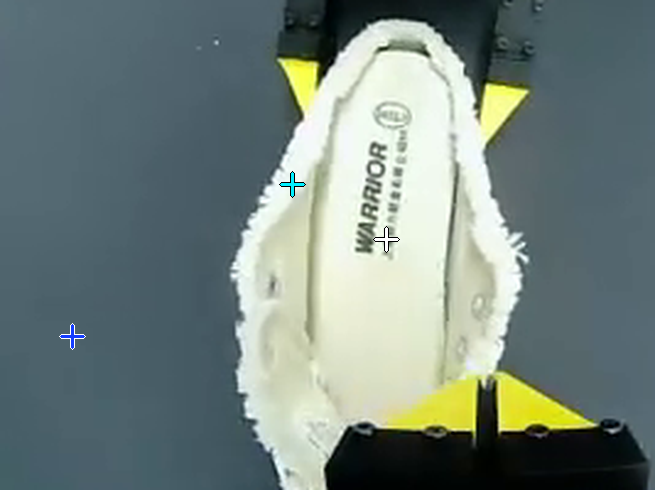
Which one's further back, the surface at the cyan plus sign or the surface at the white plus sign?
surface at the white plus sign
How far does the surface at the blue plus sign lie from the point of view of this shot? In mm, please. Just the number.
304
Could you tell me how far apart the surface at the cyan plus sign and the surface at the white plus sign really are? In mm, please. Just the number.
61
